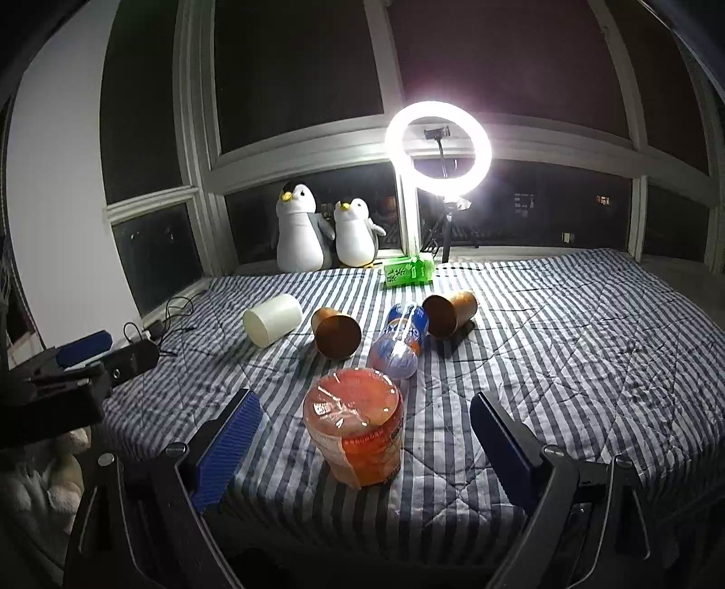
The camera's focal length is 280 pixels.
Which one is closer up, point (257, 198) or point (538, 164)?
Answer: Point (538, 164).
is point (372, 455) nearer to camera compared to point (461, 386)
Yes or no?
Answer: Yes.
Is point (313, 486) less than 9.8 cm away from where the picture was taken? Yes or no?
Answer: No.
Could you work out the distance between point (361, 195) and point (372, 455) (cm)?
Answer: About 78.9 cm.
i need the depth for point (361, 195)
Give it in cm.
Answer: About 82.5 cm.
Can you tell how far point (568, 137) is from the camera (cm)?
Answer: About 54.9 cm.
